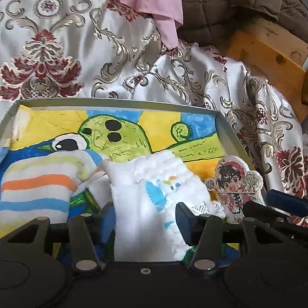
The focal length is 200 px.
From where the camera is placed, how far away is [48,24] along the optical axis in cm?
27.9

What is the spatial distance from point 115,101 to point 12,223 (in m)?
0.23

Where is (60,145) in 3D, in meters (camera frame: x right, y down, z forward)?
(-0.125, -0.013, 0.252)

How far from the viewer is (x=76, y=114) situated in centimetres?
28.6

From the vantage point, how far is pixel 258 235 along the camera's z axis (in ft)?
0.27

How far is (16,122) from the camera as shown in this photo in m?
0.23

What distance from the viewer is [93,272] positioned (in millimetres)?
54

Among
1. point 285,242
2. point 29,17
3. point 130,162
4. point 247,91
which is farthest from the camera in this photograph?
point 247,91

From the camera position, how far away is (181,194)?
0.21 metres

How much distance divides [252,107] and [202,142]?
0.468ft

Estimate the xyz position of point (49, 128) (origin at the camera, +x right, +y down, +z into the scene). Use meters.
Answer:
(-0.149, -0.037, 0.259)

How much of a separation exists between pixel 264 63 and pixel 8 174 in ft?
1.89

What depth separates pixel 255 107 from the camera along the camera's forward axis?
13.10 inches

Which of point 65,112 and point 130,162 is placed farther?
point 65,112

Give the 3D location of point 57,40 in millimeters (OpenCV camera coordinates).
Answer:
(-171, -207, 290)

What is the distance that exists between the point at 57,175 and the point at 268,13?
1.780 feet

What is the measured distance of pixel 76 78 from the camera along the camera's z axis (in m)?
0.32

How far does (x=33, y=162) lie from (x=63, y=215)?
0.07 meters

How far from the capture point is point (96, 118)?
292mm

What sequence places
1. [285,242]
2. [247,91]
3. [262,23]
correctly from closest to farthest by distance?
[285,242] < [247,91] < [262,23]

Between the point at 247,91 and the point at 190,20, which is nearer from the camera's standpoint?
the point at 247,91

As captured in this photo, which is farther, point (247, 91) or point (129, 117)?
point (247, 91)

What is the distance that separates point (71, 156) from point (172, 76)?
0.932ft
